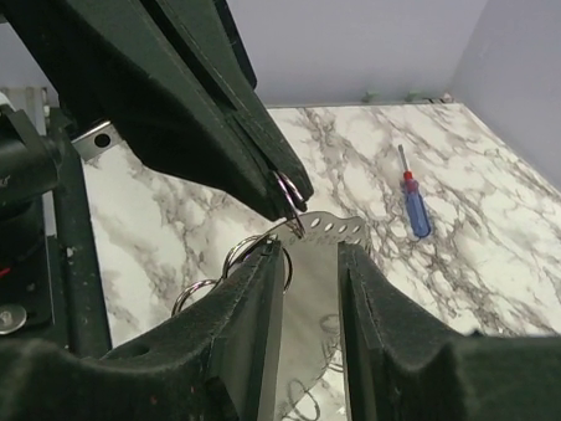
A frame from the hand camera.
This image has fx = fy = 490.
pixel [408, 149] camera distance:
77.9 cm.
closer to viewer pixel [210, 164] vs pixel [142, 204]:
Pixel [210, 164].
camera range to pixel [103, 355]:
7.1 cm.
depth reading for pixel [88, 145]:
20.0 cm.
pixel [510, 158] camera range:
82.5 cm.
